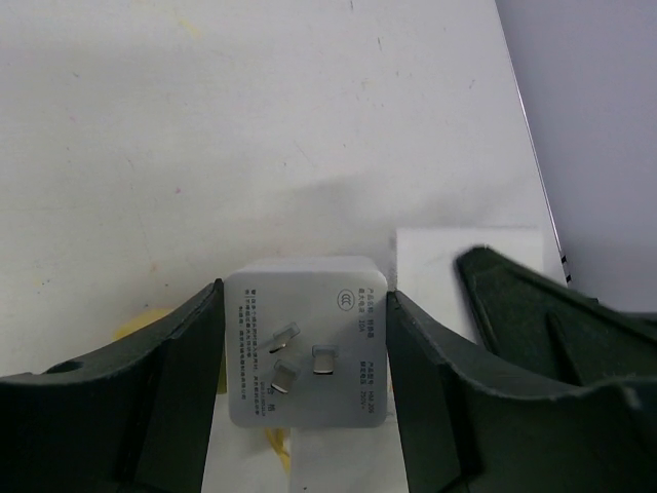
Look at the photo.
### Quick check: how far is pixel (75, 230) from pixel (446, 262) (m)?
0.157

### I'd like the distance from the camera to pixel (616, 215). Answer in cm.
54.8

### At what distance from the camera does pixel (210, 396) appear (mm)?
115

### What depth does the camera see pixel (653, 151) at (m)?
0.500

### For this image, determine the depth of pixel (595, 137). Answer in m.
0.538

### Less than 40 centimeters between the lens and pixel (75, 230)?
yes

